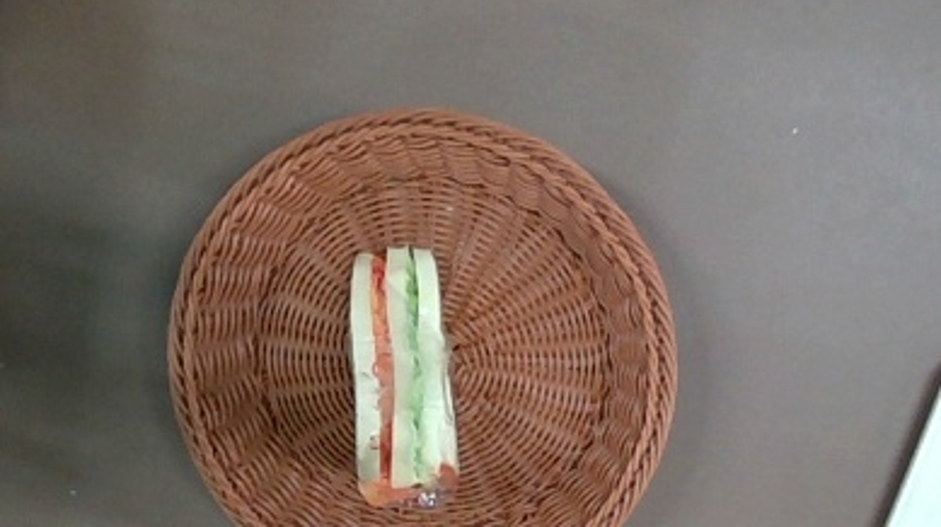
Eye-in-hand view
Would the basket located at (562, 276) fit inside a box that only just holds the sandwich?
no
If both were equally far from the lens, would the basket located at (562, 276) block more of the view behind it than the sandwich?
yes
